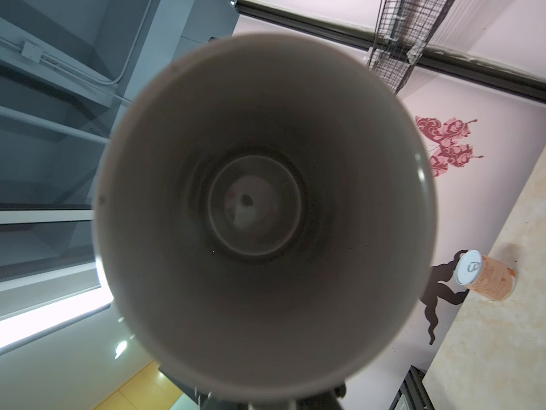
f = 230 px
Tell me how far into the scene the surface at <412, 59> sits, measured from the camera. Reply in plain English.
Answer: The surface at <412, 59> is at a depth of 48.8cm.
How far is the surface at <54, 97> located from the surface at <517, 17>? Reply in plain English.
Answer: A string stretched from the surface at <54, 97> to the surface at <517, 17> would measure 289.1cm.
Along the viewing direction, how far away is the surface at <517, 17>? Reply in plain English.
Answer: The surface at <517, 17> lies at roughly 45.6cm from the camera.
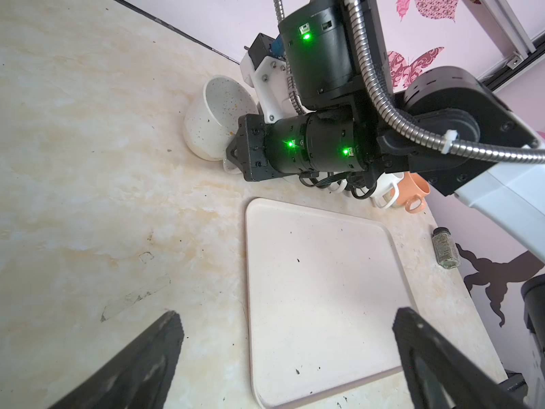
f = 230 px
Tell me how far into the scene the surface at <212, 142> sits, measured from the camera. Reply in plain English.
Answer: The surface at <212, 142> is at a depth of 33.0cm.
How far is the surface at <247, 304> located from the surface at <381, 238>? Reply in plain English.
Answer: A string stretched from the surface at <247, 304> to the surface at <381, 238> would measure 36.9cm.
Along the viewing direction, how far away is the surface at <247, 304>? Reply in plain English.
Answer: The surface at <247, 304> lies at roughly 31.9cm from the camera.
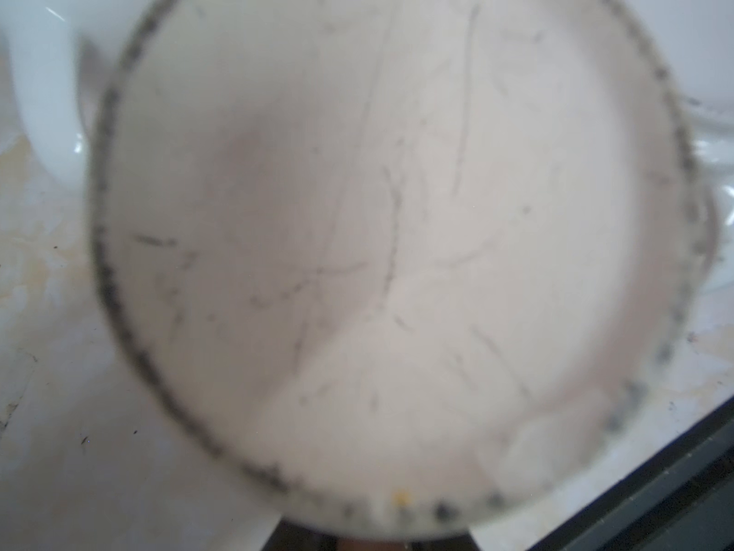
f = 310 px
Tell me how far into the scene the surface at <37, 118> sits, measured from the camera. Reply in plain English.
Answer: The surface at <37, 118> is at a depth of 7.7cm.
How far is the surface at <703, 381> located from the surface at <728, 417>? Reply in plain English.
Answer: A string stretched from the surface at <703, 381> to the surface at <728, 417> would measure 1.8cm.
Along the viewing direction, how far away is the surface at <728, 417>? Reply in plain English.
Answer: The surface at <728, 417> lies at roughly 14.5cm from the camera.
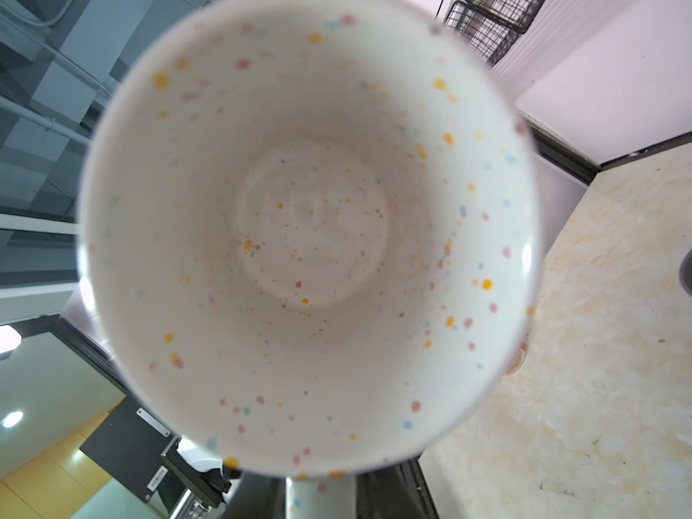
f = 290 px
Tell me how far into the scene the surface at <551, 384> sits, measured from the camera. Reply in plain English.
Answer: The surface at <551, 384> is at a depth of 48.3cm.
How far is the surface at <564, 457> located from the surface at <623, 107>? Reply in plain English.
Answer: A string stretched from the surface at <564, 457> to the surface at <623, 107> would measure 56.5cm.
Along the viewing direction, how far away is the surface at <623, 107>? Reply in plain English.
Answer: The surface at <623, 107> lies at roughly 56.4cm from the camera.
